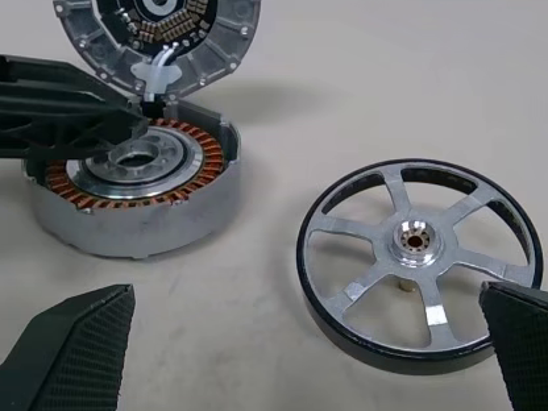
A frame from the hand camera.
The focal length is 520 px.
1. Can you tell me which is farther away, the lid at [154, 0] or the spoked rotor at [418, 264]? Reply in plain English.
The lid is further away.
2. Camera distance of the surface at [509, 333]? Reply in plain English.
I'd say 9 cm.
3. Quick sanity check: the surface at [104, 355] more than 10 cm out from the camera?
no
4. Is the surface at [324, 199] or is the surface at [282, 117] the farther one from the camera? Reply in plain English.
The surface at [282, 117] is the more distant one.
